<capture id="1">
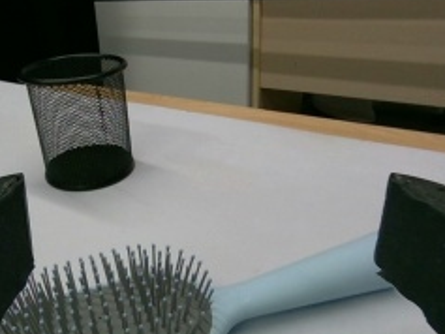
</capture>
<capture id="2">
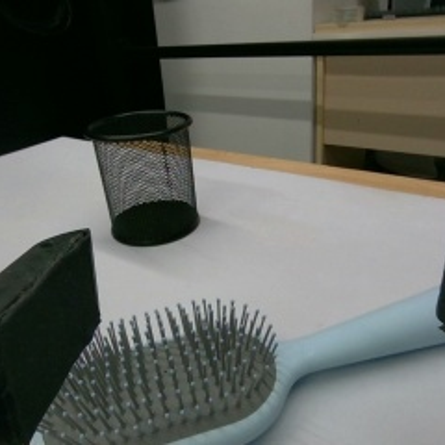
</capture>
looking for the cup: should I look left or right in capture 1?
left
